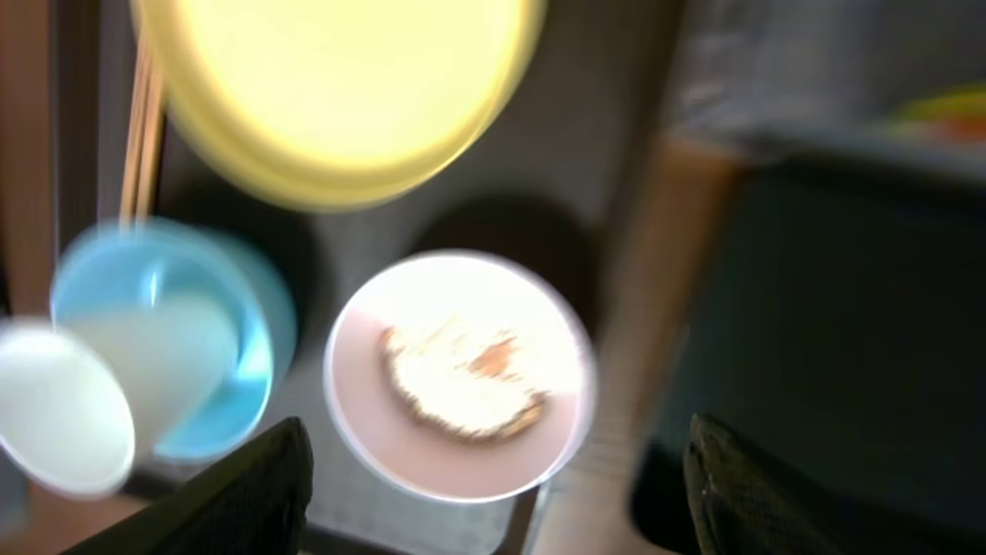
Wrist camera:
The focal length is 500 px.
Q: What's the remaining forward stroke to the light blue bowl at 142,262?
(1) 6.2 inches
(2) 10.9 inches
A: (1)
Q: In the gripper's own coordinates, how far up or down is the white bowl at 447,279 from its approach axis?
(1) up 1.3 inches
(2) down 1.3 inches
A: (2)
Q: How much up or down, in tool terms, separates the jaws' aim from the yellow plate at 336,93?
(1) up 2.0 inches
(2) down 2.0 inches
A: (1)
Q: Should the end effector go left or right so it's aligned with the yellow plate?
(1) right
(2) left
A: (2)
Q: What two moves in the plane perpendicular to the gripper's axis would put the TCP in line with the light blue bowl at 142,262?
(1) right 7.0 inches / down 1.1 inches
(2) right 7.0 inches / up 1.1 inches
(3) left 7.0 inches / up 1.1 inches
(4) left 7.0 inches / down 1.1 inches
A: (4)
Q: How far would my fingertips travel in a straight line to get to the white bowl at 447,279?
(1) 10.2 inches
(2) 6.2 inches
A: (2)
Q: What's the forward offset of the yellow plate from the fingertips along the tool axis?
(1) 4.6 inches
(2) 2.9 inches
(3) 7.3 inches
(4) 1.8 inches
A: (3)
